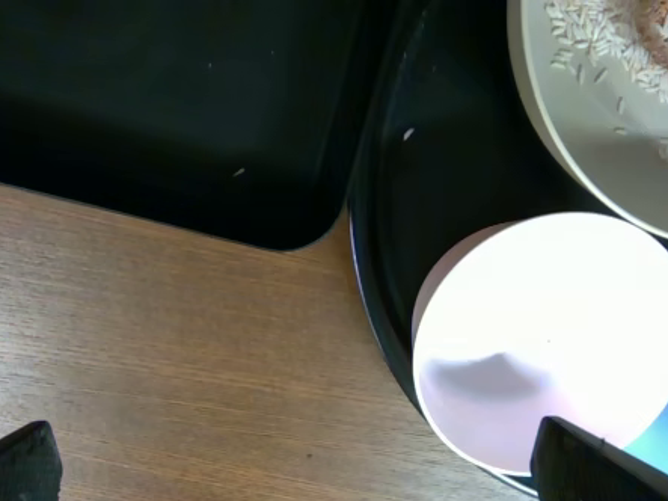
Tapping the round tray at [460, 178] on its right edge sends it which way, toward the centre or away from the centre of the image? Answer: toward the centre
Which way should I slide the picture under the crop box to centre the black rectangular tray at [163, 110], right or left? Answer: right
